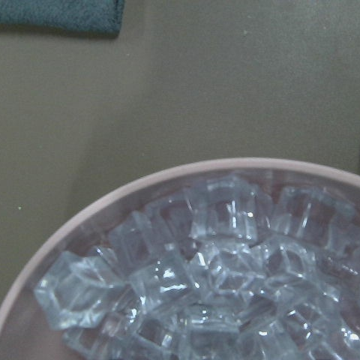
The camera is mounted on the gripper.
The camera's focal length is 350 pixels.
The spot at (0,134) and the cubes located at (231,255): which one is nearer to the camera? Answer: the cubes located at (231,255)
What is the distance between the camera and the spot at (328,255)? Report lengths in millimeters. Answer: 151 mm
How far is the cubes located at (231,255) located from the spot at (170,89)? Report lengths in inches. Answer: 4.5 in
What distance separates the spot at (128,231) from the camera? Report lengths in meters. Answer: 0.156 m
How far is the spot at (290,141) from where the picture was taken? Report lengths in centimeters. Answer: 20.9 cm
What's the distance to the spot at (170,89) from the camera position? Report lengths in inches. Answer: 8.6 in
